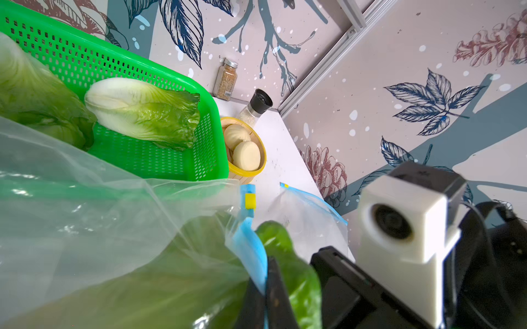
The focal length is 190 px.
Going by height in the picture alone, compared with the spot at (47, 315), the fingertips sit higher.
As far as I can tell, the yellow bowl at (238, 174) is 41.9 centimetres from the camera.
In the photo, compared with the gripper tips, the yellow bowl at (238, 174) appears higher.
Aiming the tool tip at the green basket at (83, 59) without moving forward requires 30.3 centimetres left and 9.0 centimetres up.
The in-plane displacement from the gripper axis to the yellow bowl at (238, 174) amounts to 5.3 centimetres left and 12.6 centimetres down.
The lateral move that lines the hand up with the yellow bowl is 5.3 centimetres left.
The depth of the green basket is 31.2 centimetres.
